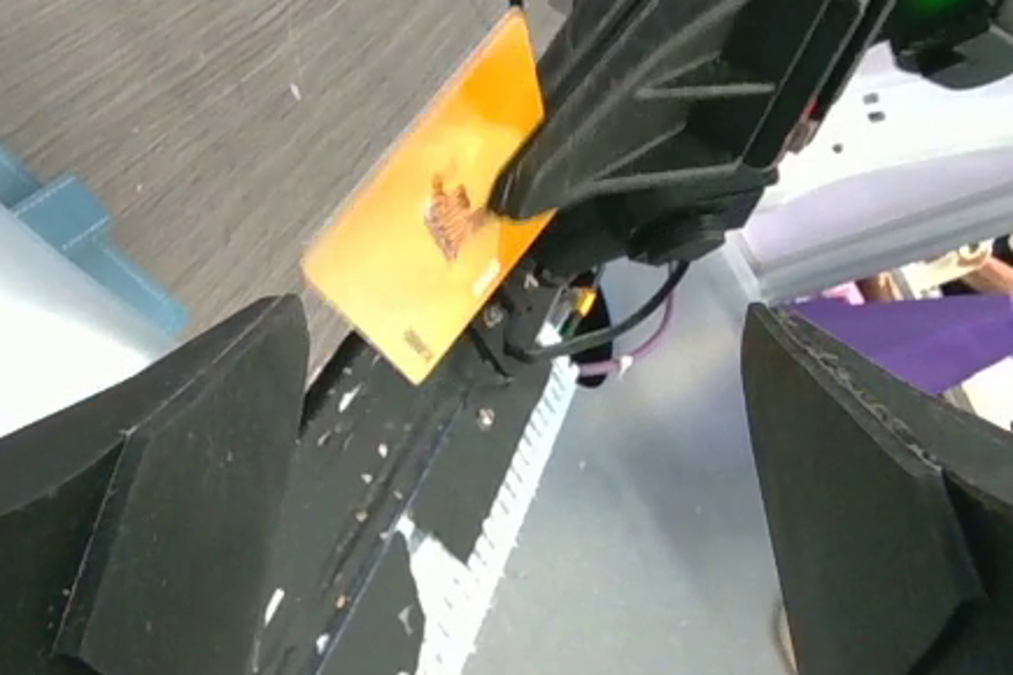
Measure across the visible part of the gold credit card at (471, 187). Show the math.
Physical size: about 5.4 cm
Endpoints: (355, 327), (541, 104)
Size in the image = sqrt((541 - 355)^2 + (327 - 104)^2) = 290 px
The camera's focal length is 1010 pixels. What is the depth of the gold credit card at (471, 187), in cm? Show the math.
Distance from the camera = focal length * physical size / size in the image = 1010 * 5.4 / 290 = 18.8 cm
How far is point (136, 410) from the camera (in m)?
0.10
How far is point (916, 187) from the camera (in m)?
0.83
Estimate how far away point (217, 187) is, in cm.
41.3
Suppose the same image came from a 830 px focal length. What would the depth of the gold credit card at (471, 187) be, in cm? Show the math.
Distance from the camera = focal length * physical size / size in the image = 830 * 5.4 / 290 = 15.5 cm
